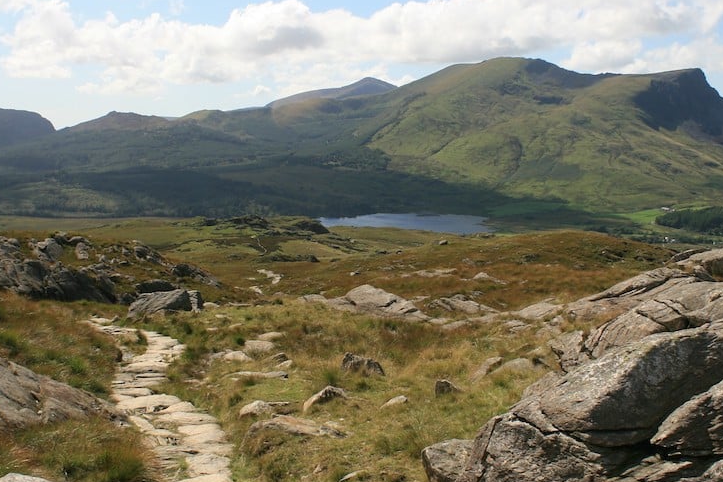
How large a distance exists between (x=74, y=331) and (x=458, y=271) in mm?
46452

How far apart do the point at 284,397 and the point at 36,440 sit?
743 centimetres

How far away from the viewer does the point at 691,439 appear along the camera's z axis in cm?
781

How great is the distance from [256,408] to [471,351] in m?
9.30

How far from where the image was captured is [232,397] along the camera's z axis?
18839 mm

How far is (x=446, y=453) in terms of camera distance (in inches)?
453

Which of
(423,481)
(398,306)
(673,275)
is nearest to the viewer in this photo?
(423,481)

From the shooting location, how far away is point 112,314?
37072mm

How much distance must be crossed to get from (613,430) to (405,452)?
20.0 ft

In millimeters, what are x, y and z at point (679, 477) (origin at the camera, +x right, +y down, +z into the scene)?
(4270, 3178, 7539)

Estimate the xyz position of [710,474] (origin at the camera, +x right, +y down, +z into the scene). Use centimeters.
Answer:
(398, 266, 637)

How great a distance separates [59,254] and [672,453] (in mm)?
61821

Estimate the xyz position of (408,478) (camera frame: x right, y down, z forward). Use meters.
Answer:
(1.01, 5.00, 12.22)

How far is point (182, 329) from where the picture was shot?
1202 inches

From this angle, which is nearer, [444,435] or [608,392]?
[608,392]

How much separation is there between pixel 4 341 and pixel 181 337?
10.1m

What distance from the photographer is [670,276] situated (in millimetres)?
28619

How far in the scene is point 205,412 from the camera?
1858 cm

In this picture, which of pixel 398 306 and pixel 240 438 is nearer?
pixel 240 438

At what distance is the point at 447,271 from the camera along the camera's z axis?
69.1 meters

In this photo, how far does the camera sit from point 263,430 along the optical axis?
15.1 metres

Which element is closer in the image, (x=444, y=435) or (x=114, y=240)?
(x=444, y=435)

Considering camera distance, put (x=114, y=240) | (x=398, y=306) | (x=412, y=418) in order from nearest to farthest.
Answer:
1. (x=412, y=418)
2. (x=398, y=306)
3. (x=114, y=240)
